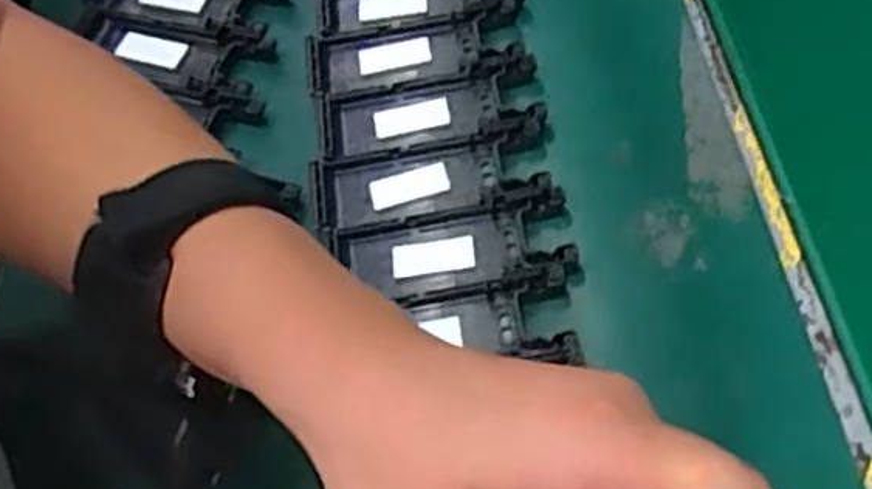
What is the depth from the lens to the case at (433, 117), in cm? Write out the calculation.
Edge pixels: (322, 130), (546, 110)
Actual size across the line of sight ≈ 10.4 cm
Size in pixels = sqrt((546 - 322)^2 + (130 - 110)^2) = 225 px
Focal length ≈ 990 px
Distance = focal length * actual size / size in pixels = 990 * 10.4 / 225 = 45.8 cm
